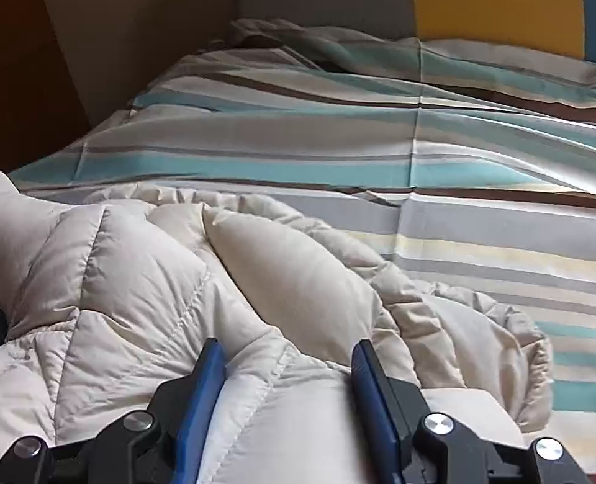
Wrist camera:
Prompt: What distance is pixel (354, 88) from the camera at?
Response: 423mm

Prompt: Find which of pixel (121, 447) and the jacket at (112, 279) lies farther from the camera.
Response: the jacket at (112, 279)

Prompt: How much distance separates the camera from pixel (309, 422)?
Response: 87mm

